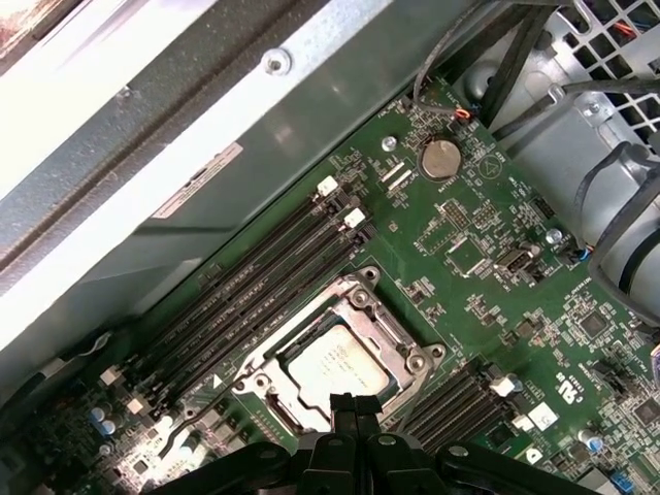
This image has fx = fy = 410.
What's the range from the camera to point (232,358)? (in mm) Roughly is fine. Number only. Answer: 222
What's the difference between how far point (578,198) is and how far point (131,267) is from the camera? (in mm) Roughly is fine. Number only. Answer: 93
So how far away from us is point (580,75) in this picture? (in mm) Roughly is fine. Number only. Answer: 220
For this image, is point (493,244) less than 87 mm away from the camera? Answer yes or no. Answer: No
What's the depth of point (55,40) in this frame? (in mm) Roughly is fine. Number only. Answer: 236
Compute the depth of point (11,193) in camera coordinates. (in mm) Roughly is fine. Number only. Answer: 68
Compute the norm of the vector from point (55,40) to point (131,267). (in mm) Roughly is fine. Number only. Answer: 189
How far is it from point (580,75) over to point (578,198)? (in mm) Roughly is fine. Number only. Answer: 67
